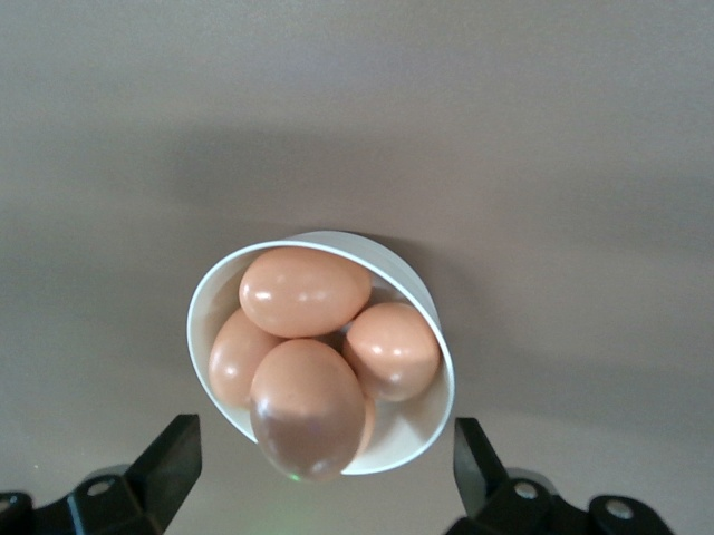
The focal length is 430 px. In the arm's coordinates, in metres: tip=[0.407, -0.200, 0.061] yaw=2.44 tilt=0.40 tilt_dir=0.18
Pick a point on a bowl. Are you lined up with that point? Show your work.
Bowl: at (430, 323)
Where the gripper would land: (331, 426)
Error right in the image ≈ 0.032 m
Error up in the image ≈ 0.035 m
Image right, in the arm's axes = (cos(yaw), sin(yaw)) = (cos(2.44), sin(2.44)) = (-0.764, 0.645)
Image up, in the arm's axes = (-sin(yaw), cos(yaw)) = (-0.645, -0.764)
Move = error right * image right + error up * image up = 0.032 * (-0.764, 0.645) + 0.035 * (-0.645, -0.764) = (-0.047, -0.006) m
Target = tip + move = (0.407, -0.200) + (-0.047, -0.006) = (0.360, -0.206) m
Distance to move = sqrt((-0.047)^2 + (-0.006)^2) = 0.047 m
Lined up (within 0.02 m)? 0.047 >= 0.02, so no
